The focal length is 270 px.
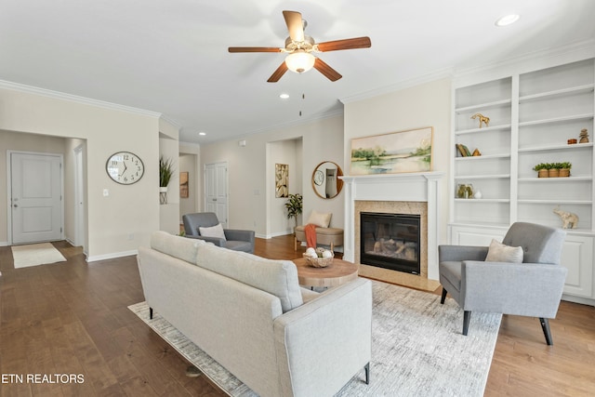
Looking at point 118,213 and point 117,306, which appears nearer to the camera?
point 117,306

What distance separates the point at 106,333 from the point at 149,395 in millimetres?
1001

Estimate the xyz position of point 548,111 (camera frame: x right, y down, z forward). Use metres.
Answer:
(2.90, -1.01, 3.18)

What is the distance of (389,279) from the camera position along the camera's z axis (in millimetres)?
3662

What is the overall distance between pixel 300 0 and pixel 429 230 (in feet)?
9.91

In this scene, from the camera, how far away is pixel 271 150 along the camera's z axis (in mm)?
6863

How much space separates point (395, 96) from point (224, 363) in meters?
3.84

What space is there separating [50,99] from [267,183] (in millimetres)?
4098

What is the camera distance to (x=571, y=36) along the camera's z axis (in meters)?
2.72

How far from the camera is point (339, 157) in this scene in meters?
5.38

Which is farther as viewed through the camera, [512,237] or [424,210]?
[424,210]

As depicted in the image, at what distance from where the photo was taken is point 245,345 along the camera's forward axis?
1.42 meters

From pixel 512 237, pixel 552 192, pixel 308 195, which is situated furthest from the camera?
pixel 308 195

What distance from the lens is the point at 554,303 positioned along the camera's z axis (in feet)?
6.88

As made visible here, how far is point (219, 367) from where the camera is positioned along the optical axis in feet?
6.02

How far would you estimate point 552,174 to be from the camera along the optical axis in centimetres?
302

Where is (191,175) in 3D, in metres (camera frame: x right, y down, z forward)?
(-3.46, -0.76, 9.00)

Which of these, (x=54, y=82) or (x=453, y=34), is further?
(x=54, y=82)

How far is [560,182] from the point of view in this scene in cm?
313

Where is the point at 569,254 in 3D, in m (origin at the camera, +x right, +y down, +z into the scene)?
(2.81, 0.58, 2.84)

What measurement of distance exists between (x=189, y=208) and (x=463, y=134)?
26.5 ft

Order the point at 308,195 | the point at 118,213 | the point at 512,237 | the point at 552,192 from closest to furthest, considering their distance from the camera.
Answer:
1. the point at 512,237
2. the point at 552,192
3. the point at 118,213
4. the point at 308,195

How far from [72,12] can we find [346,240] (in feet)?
13.5
